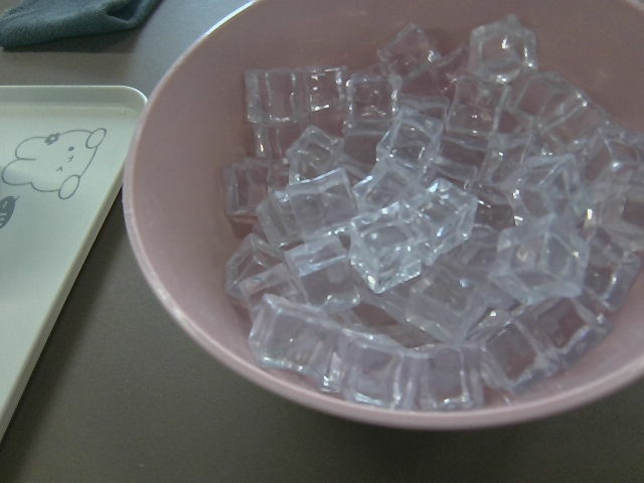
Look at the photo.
Measured from the camera, point (383,260) is 17.4 cm away.
Taking depth into account, point (531,449) and point (427,15) are 19.5 cm apart.
Looking through the camera, point (508,36) is about 20.4 cm away.
From the camera, point (531,449) is more distant than point (297,340) by 3.3 cm.
